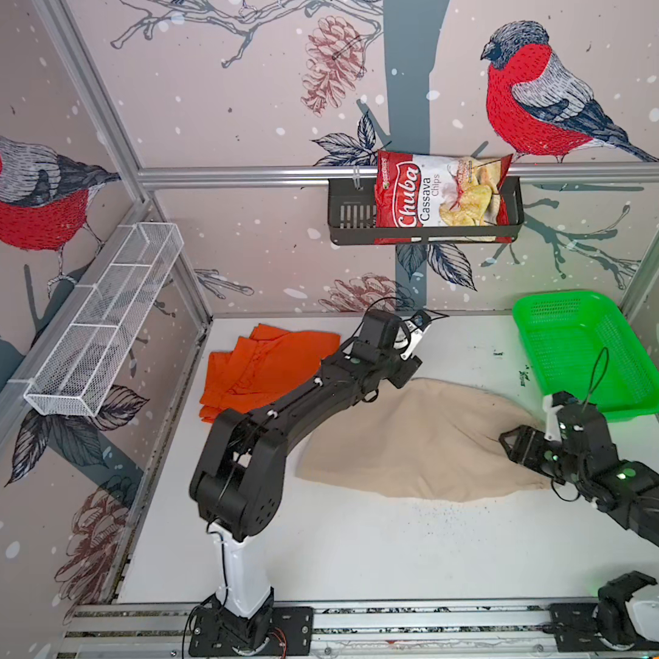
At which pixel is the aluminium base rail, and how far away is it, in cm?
(440, 634), 75.9 cm
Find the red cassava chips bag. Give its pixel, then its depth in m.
(414, 189), 0.889 m
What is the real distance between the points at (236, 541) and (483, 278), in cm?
90.7
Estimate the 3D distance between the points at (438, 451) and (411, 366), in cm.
22.8
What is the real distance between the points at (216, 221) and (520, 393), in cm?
84.3
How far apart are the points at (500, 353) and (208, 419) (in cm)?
73.0
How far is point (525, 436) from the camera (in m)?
0.760
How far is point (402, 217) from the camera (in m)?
0.896
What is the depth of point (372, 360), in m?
0.725
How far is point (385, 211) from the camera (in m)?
0.903
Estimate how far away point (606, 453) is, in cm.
63.8
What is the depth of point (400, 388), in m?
0.848
